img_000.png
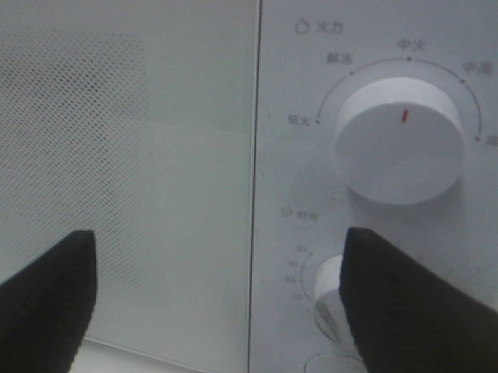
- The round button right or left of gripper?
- Right
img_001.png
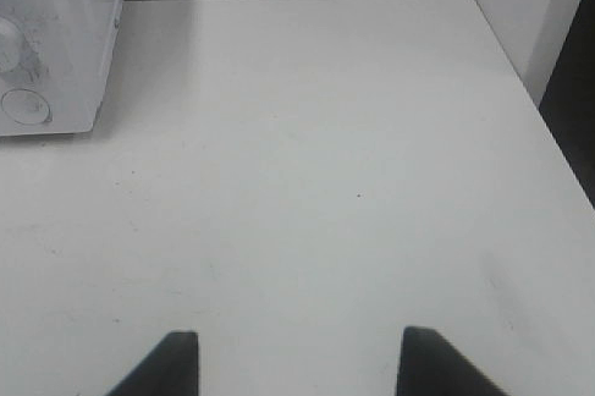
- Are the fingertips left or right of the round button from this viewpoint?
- Right
